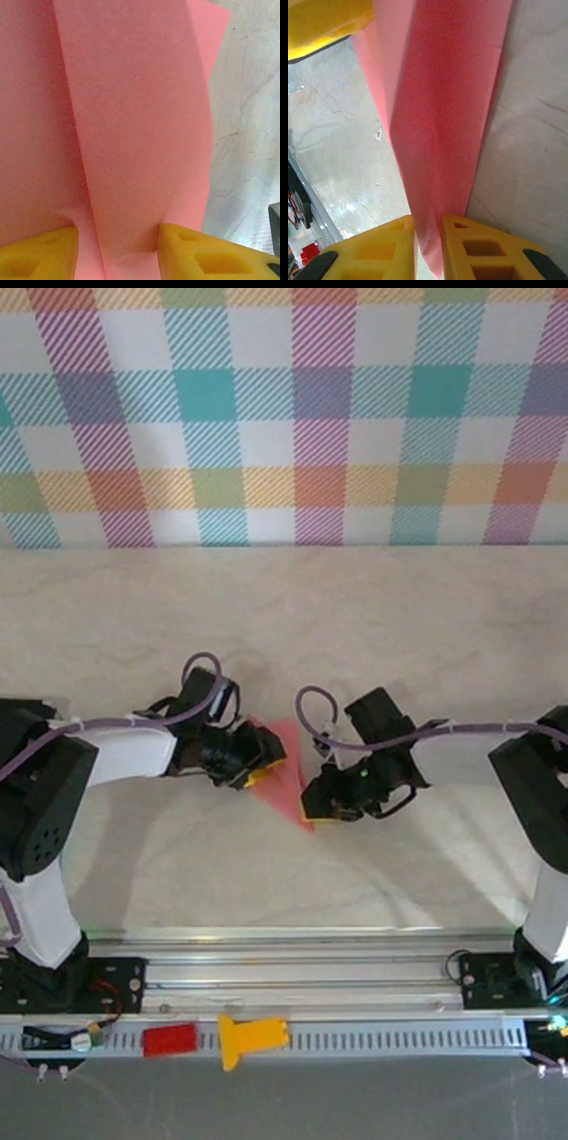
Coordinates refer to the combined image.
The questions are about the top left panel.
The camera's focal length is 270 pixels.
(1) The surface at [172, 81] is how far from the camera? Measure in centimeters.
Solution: 8.8 cm.
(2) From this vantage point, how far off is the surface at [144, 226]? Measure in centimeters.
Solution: 10.1 cm.
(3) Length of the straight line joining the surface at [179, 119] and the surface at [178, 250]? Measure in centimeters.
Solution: 4.4 cm.
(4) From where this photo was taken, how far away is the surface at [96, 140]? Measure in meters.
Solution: 0.075 m.
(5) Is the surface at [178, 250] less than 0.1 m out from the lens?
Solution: Yep.
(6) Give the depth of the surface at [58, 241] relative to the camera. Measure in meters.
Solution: 0.074 m.
